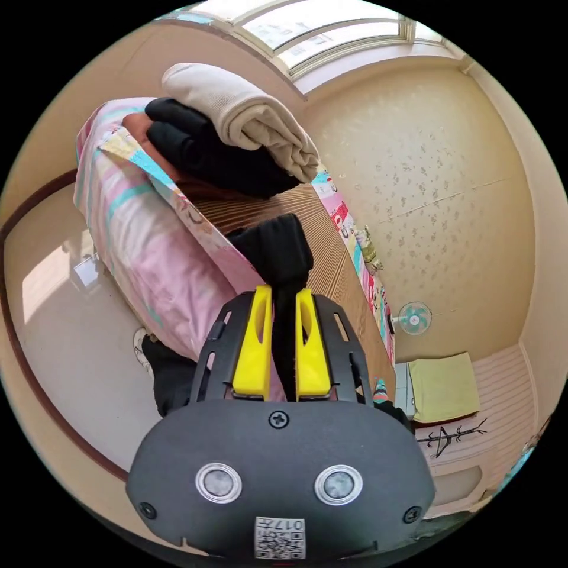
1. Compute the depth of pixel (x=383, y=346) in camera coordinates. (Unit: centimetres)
About 122.5 centimetres from the camera.
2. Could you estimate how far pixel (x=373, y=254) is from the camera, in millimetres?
It's roughly 1535 millimetres from the lens.
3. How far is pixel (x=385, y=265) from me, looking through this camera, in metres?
About 1.708 metres.
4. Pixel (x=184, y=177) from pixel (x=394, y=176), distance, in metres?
About 1.809 metres.
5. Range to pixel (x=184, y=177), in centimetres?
It's roughly 19.5 centimetres from the lens.
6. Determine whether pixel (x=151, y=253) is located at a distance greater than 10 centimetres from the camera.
yes
